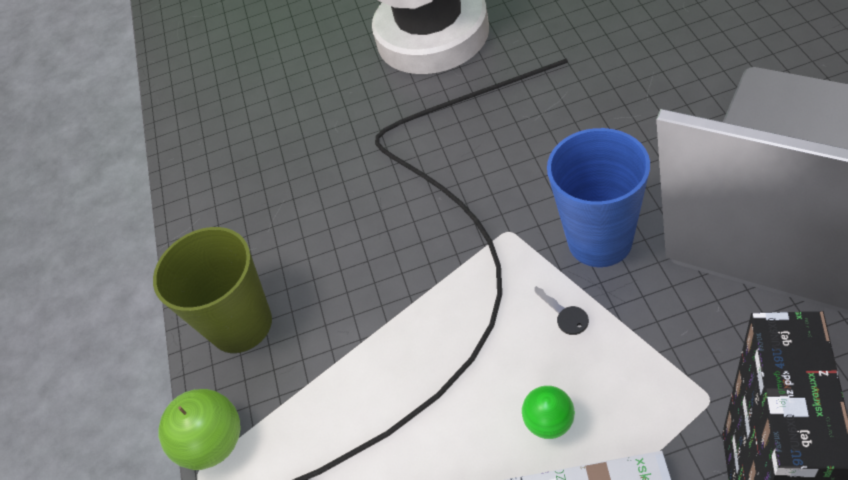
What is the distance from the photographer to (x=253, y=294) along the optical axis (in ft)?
2.286

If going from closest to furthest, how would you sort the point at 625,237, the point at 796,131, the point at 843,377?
the point at 843,377 < the point at 625,237 < the point at 796,131

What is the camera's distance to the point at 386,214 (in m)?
0.804

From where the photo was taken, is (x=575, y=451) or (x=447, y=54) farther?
(x=447, y=54)

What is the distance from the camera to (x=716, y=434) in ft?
2.033

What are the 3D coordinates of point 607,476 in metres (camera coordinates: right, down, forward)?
(0.132, 0.170, 0.604)

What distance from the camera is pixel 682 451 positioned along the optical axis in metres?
0.617

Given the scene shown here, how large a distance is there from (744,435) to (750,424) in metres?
0.026

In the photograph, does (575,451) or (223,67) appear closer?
(575,451)

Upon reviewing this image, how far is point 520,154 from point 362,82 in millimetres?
213

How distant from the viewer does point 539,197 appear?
78.2 cm

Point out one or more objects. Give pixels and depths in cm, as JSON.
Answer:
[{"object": "ball", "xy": [548, 412], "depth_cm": 61.3}]

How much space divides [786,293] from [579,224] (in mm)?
175

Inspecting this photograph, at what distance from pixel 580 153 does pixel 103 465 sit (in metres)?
1.336

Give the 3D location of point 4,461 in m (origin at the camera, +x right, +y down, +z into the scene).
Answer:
(-0.855, 0.452, 1.709)

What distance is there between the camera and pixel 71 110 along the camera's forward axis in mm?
2351

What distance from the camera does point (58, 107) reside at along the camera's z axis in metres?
2.370

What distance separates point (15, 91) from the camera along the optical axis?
245.2 cm
